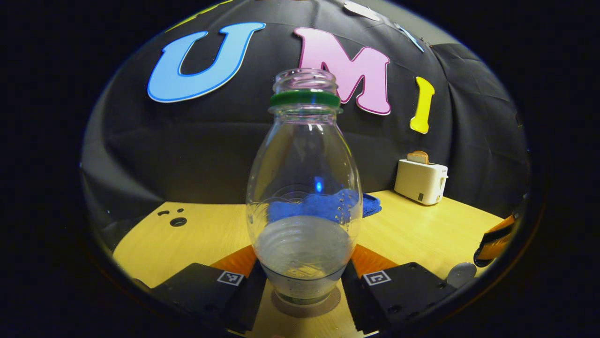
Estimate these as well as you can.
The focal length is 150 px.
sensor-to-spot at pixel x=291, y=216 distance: 2.8 inches
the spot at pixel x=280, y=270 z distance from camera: 2.9 inches
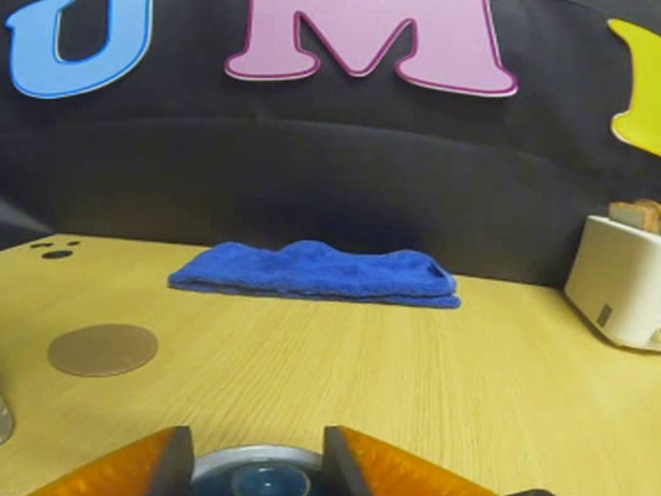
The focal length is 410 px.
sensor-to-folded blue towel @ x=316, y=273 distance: 19.8 inches
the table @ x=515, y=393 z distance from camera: 11.3 inches
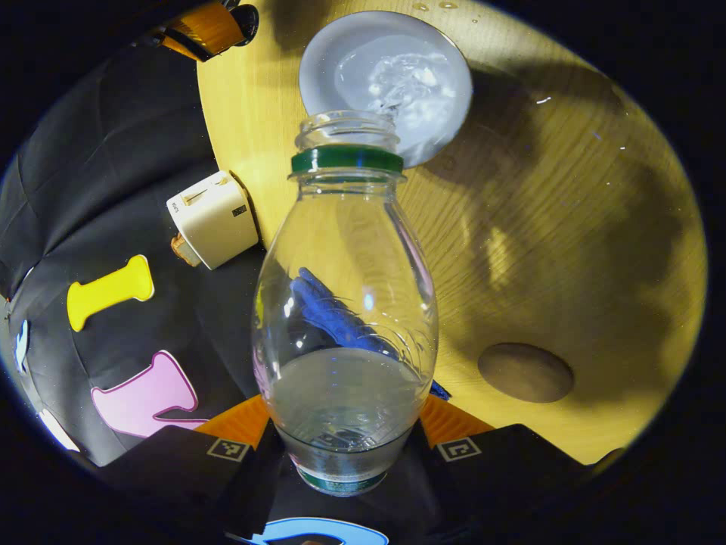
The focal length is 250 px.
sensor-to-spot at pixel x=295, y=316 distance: 2.7 inches
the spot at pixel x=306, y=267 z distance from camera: 2.6 inches
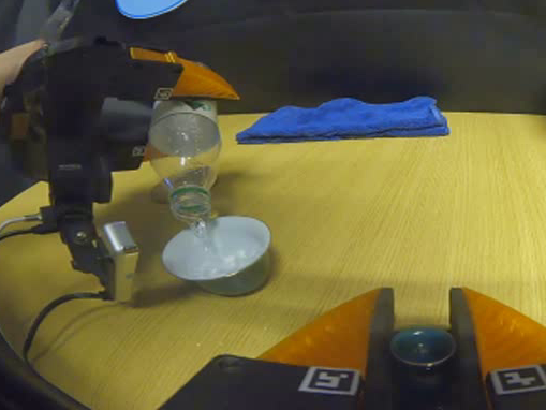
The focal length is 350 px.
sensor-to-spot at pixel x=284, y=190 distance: 16.4 inches
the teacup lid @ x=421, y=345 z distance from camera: 4.0 inches
